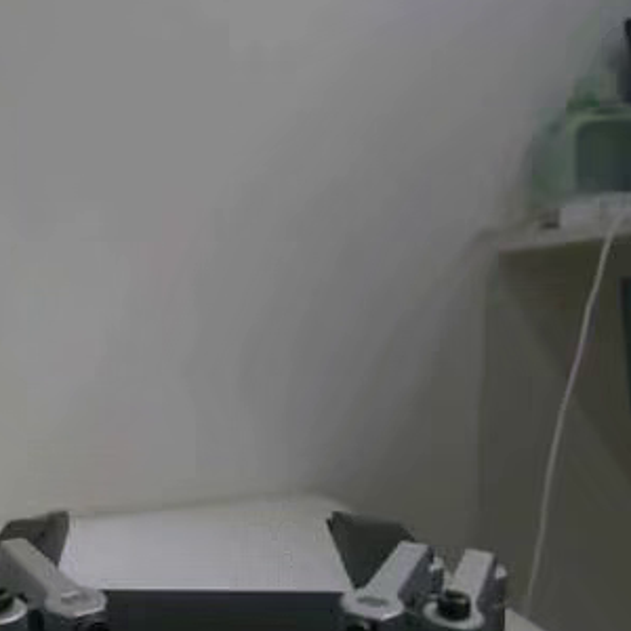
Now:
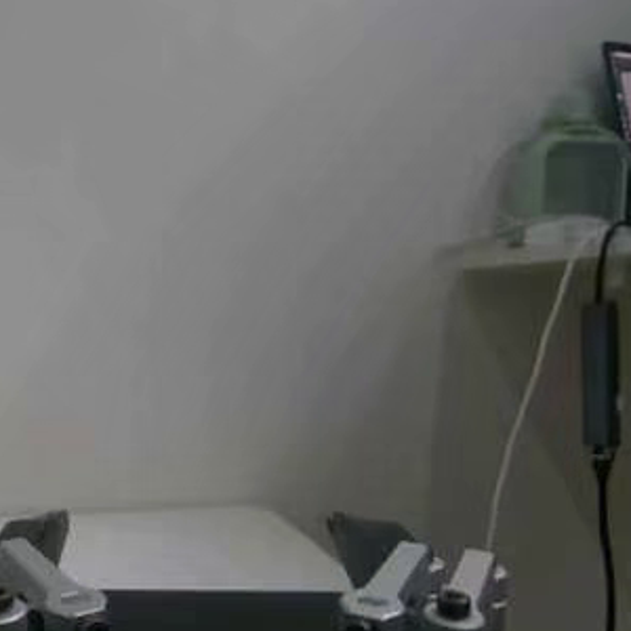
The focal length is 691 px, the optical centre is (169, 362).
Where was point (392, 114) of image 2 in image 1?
[420, 109]
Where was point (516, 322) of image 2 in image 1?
[555, 301]
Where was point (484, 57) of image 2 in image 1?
[507, 46]
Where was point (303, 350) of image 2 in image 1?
[349, 342]
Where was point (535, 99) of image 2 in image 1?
[559, 82]
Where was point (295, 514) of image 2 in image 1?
[351, 500]
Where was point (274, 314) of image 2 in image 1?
[319, 310]
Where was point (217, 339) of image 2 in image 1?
[266, 338]
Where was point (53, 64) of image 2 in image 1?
[95, 88]
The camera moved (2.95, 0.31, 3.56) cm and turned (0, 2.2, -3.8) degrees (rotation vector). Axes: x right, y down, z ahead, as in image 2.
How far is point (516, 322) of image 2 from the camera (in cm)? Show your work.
In image 1: (555, 301)
Lens distortion: small
Corrected for the turn = (555, 301) rotated by (0, -2.2, 3.8) degrees = (524, 327)
Parallax in x = 524 - 516 = 8 px, too small to triangulate
Depth ~ 84.4 cm
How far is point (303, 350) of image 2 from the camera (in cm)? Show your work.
In image 1: (349, 342)
Lens distortion: small
Corrected for the turn = (349, 342) rotated by (0, -2.2, 3.8) degrees = (322, 353)
Parallax in x = 322 - 303 = 19 px
Pixels from centre = 322 - 169 = 153 px
Depth = (focal length * move right - pixels from centre * move ahead) / parallax = (691 * 2.95 - 153 * 3.56) / 19 = (2038.45 - 544.68) / 19 = 1493.77 / 19 = 78.6 cm
